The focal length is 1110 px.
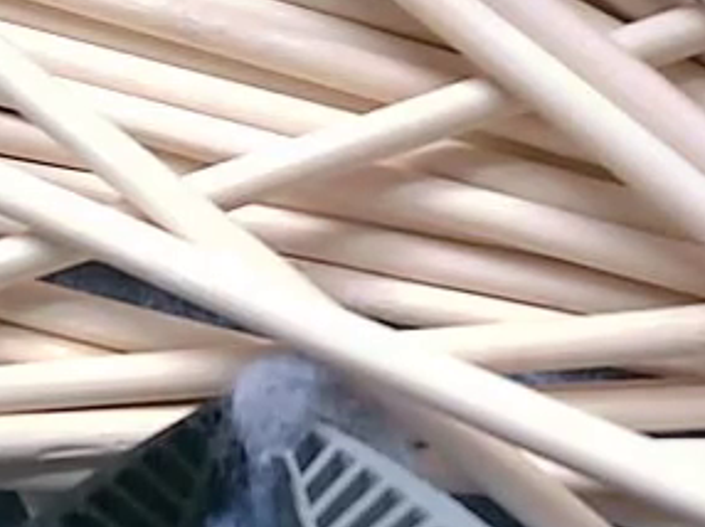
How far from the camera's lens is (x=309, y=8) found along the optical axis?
136mm

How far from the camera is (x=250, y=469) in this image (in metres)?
0.114

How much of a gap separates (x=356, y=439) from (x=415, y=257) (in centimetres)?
2.6

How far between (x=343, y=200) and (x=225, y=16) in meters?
0.027

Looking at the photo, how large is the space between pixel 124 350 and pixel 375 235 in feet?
0.109

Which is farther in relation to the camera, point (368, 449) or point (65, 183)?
point (65, 183)

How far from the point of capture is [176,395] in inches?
4.99

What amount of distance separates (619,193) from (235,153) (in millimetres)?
45

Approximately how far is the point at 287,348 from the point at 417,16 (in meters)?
0.039

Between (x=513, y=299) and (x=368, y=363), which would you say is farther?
(x=513, y=299)

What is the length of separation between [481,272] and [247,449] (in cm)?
3.6

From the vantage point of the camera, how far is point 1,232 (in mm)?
134

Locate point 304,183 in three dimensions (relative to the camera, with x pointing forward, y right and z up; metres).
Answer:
(0.126, -0.005, 0.009)

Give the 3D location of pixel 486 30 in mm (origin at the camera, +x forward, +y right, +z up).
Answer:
(119, 14, 25)

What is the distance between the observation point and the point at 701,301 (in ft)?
0.415

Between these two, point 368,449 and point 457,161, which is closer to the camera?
point 368,449

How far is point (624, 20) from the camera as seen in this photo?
0.132 m

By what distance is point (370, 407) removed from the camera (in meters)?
0.117

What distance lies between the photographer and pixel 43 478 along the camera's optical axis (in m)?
0.130

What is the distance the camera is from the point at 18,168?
0.123 metres

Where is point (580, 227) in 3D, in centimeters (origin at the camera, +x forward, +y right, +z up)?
(12.7, 2.6, 0.4)
